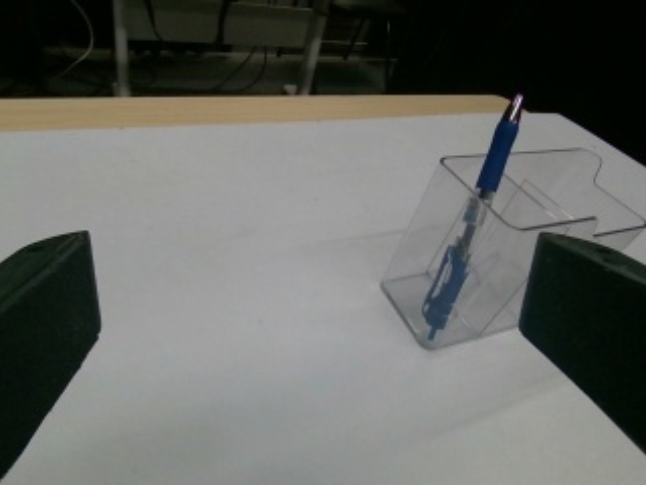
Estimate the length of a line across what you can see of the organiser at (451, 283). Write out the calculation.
True span ≈ 16.4 cm
Edges: (393, 304), (598, 156)
Span in pixels = √((598 − 393)² + (304 − 156)²) = 253 px
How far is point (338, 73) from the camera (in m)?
2.267
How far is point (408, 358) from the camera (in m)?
0.262
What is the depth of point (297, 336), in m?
0.259
